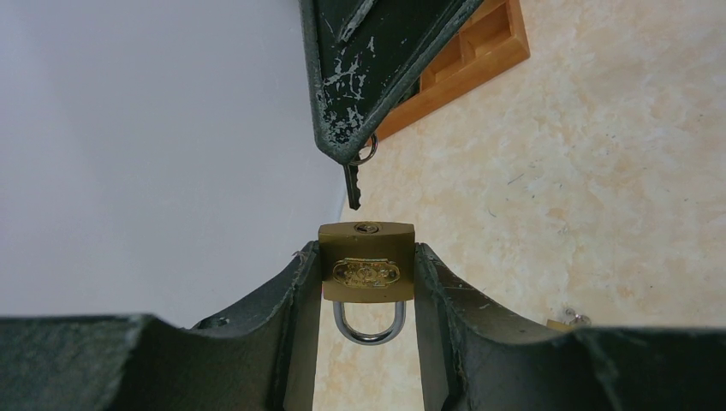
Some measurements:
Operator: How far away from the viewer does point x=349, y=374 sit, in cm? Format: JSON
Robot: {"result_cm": 57.5}
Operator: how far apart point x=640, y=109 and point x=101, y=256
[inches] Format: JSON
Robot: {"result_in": 28.0}
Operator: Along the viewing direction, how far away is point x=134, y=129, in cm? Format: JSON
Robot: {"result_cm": 55.7}
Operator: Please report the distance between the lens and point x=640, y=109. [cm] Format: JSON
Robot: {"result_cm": 41.2}
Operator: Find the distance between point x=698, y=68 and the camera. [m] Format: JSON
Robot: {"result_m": 0.386}
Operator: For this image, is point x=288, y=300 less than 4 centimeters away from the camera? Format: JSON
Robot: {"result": false}
